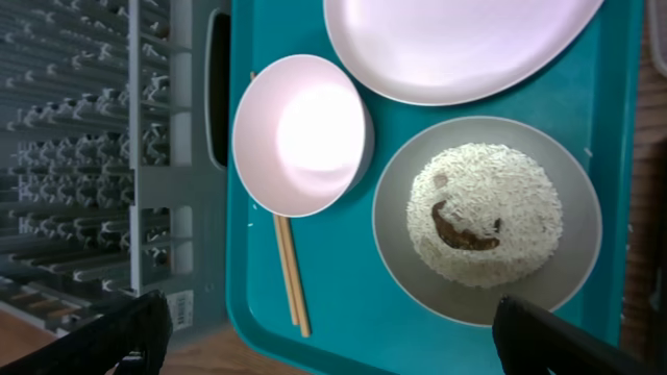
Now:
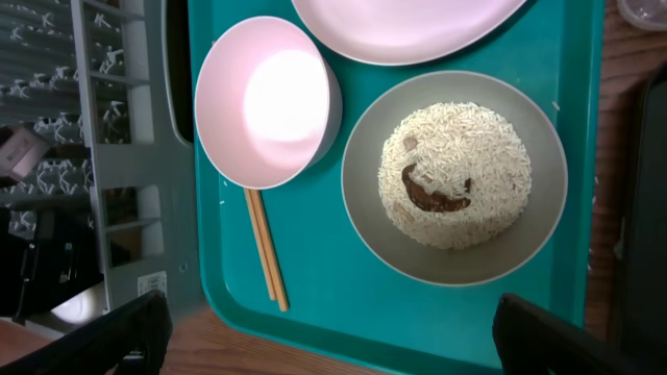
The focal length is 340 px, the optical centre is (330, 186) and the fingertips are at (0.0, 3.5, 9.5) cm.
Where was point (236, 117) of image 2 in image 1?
[270, 146]
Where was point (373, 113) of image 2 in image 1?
[406, 151]
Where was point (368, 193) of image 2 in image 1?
[398, 227]
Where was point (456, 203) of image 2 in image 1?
[486, 243]
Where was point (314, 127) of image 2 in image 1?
[347, 160]
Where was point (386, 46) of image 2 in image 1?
[420, 86]
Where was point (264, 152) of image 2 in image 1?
[297, 181]
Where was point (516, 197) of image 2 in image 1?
[546, 240]
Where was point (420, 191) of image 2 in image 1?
[449, 228]
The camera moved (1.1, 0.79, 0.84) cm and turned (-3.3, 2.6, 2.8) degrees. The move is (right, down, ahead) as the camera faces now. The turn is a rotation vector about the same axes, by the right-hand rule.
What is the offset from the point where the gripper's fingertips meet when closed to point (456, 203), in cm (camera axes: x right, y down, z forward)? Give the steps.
Match in image 1: (486, 243)
Lens distortion: small
With the camera's turn undone = (486, 243) rotated by (3.3, -2.6, -2.8) degrees = (469, 215)
Parallax in x = 469 - 456 = 13 px
Pixels from centre = 469 - 330 = 139 px
Depth = (focal length * move right - pixels from centre * move ahead) / parallax = (340 * 1.1 - 139 * 0.84) / 13 = (374 - 116.76) / 13 = 257.24 / 13 = 19.8 cm
Right of the camera = (x - centre x) * depth / focal length = (456 - 330) * 19.8 / 340 = 7.3 cm
Down from the camera = (y - centre y) * depth / focal length = (203 - 186) * 19.8 / 340 = 1.0 cm
Offset = (right, down, depth) - fingertips = (7.3, 1.0, 19.8) - (0.0, 3.5, 9.5) = (7.3, -2.5, 10.3) cm
Between the fingers? no
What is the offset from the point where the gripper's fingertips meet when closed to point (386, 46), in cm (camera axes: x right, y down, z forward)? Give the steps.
Match in image 1: (420, 86)
Lens distortion: small
With the camera's turn undone = (420, 86) rotated by (3.3, -2.6, -2.8) degrees = (400, 62)
Parallax in y = 62 - 46 = 16 px
Pixels from centre = 62 - 186 = -124 px
Depth = (focal length * move down - pixels from centre * move ahead) / parallax = (340 * 0.79 - (-124) * 0.84) / 16 = (268.6 - (-104.16)) / 16 = 372.76 / 16 = 23.3 cm
Right of the camera = (x - centre x) * depth / focal length = (386 - 330) * 23.3 / 340 = 3.8 cm
Down from the camera = (y - centre y) * depth / focal length = (46 - 186) * 23.3 / 340 = -9.6 cm
Offset = (right, down, depth) - fingertips = (3.8, -9.6, 23.3) - (0.0, 3.5, 9.5) = (3.8, -13.1, 13.8) cm
Between the fingers? no
